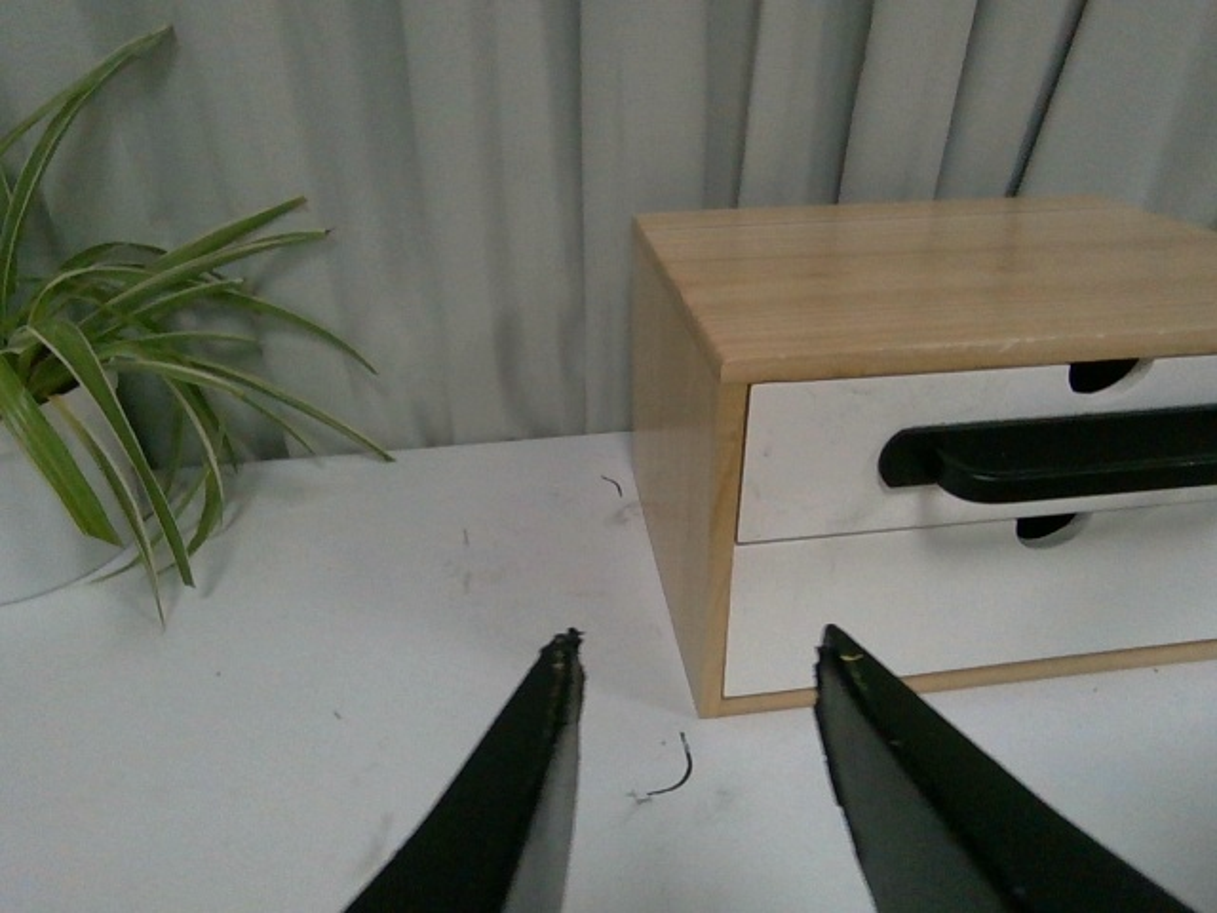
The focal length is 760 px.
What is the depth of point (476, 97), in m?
0.517
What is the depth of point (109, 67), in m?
0.470
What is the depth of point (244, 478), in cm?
61.0
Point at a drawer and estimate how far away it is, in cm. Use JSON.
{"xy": [940, 598], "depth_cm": 37.5}
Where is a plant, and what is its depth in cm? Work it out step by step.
Location: (111, 328)
Endpoints: (10, 431), (282, 232)
Size in the image = sqrt((282 - 10)^2 + (431 - 232)^2) = 337 px
Physical size: about 21.7 cm
Distance from the camera = focal length * physical size / size in the image = 760 * 21.7 / 337 = 48.9 cm
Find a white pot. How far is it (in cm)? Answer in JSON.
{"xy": [48, 552], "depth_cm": 47.7}
